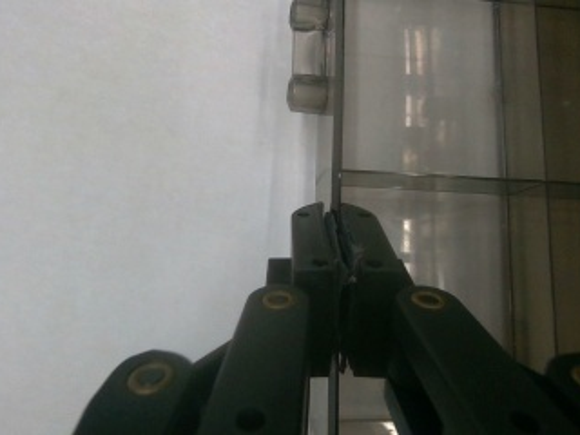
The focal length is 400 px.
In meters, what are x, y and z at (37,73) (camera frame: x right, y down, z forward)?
(-0.081, -0.046, 0.125)

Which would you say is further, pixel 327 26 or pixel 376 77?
pixel 376 77

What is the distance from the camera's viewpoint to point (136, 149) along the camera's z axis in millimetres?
126

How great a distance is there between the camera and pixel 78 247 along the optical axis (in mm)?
120

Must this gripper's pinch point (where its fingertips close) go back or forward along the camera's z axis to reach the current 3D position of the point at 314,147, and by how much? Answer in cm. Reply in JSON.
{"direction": "forward", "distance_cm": 1.9}

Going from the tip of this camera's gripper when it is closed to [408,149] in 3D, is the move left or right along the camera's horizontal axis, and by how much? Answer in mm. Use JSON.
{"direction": "right", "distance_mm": 32}

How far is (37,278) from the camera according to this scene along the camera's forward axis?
4.65 inches

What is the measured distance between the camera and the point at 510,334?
125 mm

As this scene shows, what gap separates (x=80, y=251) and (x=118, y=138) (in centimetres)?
3.7

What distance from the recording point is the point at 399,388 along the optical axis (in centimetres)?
7.2

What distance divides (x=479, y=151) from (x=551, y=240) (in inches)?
1.54

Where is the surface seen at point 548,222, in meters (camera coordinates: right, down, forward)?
(0.089, 0.002, 0.135)

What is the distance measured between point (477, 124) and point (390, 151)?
34 millimetres

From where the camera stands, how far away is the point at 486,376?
0.051 metres

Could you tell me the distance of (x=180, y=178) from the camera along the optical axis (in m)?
0.126

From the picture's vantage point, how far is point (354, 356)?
0.249ft

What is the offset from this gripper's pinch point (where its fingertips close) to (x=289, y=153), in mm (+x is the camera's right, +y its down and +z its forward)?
(-9, -28, 18)

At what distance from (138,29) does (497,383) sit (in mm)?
139

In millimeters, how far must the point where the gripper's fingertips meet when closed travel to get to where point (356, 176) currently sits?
31

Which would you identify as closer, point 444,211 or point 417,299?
point 417,299

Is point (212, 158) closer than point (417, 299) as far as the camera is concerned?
No

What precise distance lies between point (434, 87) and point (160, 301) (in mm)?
117

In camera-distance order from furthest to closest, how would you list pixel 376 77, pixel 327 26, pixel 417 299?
pixel 376 77 → pixel 327 26 → pixel 417 299

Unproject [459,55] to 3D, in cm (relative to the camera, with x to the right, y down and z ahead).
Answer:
(6.1, -5.9, 14.1)

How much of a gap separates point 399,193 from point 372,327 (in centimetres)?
6.9

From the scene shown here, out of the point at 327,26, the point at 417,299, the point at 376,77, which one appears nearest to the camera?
the point at 417,299

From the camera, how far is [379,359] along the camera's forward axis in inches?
2.98
